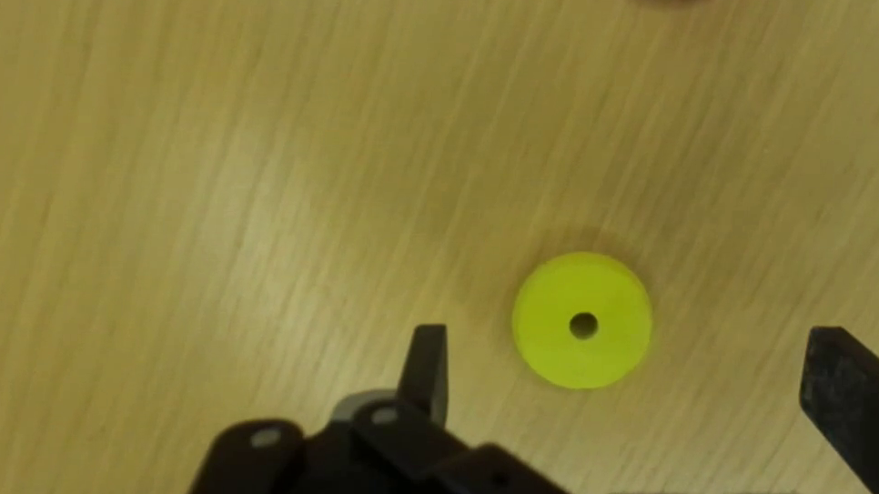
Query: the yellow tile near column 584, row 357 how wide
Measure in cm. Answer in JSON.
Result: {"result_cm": 3.6}
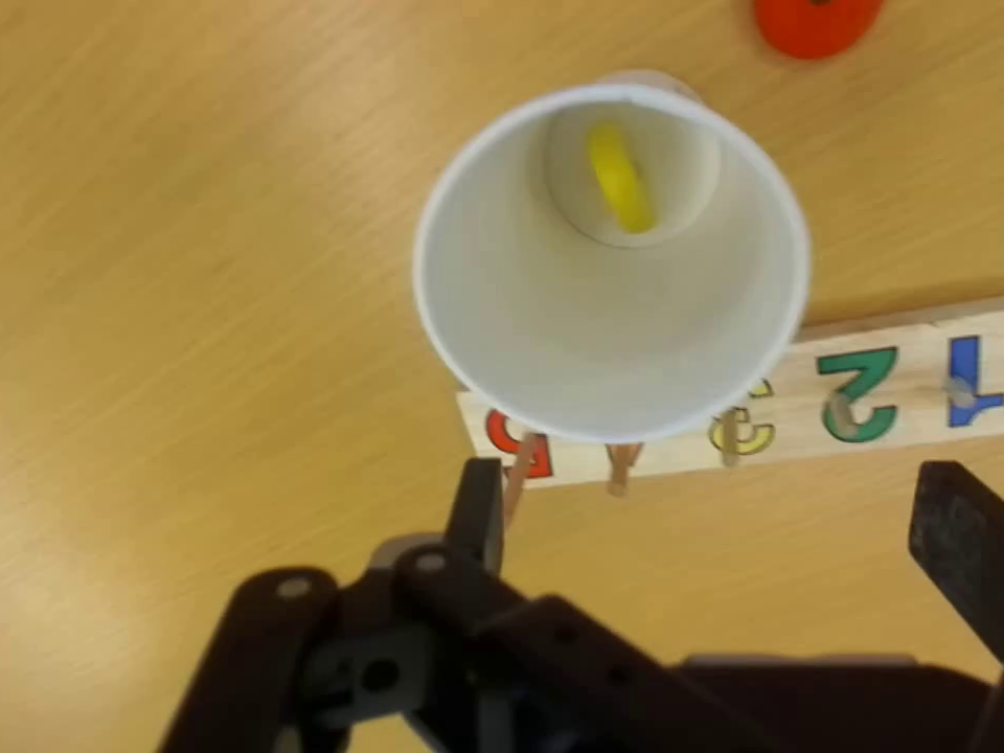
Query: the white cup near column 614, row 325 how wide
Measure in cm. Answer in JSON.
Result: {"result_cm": 8.5}
